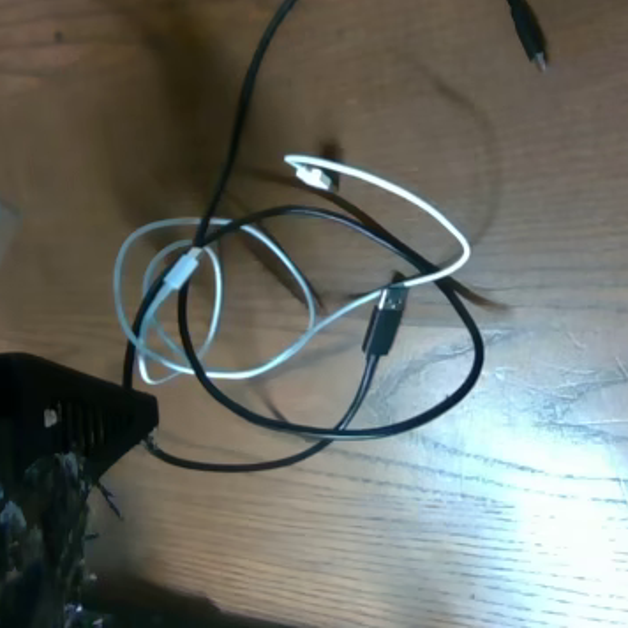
Question: How far apart are the fingertips and the black USB plug at <387, 313>?
Answer: about 222 mm

